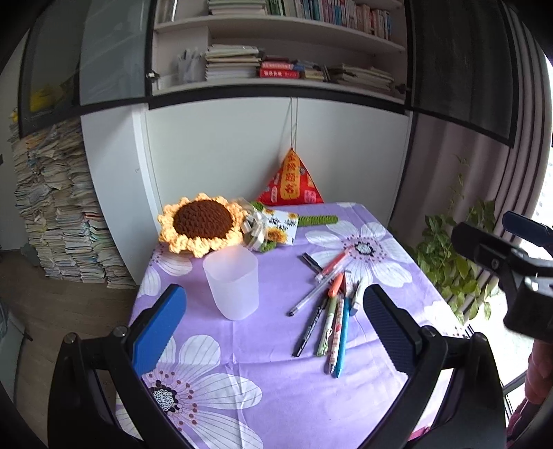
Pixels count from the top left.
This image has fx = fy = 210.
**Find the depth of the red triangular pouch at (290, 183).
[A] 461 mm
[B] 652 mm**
B

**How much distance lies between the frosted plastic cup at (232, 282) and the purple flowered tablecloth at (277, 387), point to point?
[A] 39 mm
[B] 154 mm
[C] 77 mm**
B

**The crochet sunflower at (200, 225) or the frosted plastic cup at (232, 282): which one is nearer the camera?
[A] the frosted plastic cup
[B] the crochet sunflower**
A

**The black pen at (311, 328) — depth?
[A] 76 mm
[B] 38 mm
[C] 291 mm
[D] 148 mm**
C

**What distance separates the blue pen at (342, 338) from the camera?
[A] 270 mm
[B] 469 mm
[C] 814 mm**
A

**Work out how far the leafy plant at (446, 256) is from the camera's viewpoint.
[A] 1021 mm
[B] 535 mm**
B

